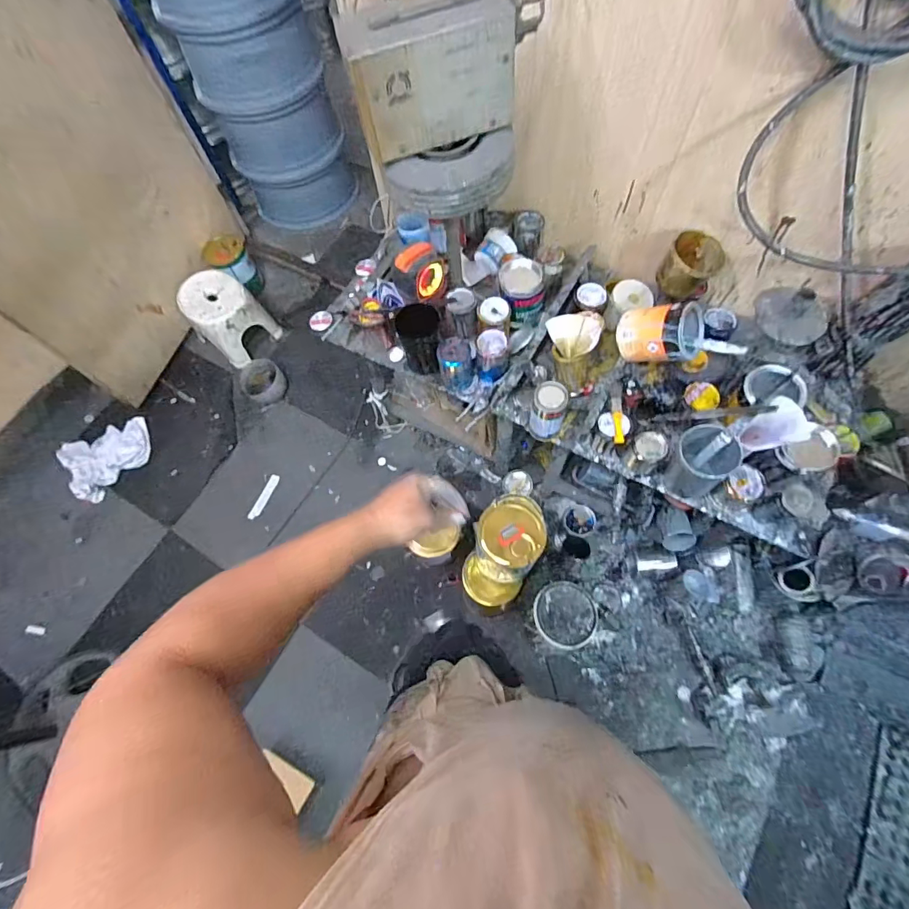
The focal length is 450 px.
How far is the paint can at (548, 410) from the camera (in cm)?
95.9
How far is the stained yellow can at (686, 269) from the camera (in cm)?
101.2
